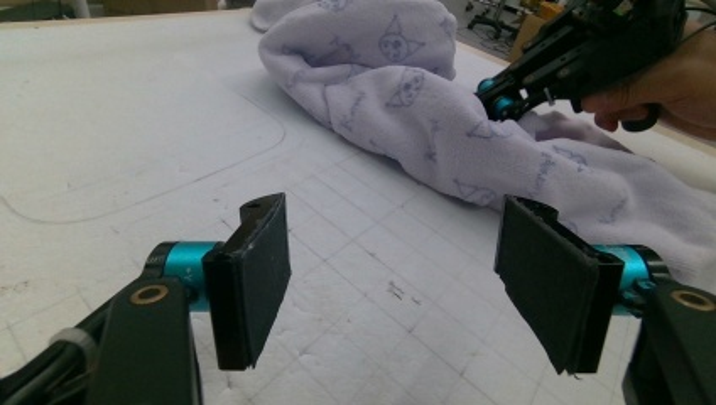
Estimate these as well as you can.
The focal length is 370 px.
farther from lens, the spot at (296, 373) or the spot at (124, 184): the spot at (124, 184)
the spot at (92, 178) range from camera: 17.4cm
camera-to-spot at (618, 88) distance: 23.9cm
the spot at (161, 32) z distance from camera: 32.4cm
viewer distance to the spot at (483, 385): 13.4cm
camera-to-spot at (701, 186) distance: 30.1cm
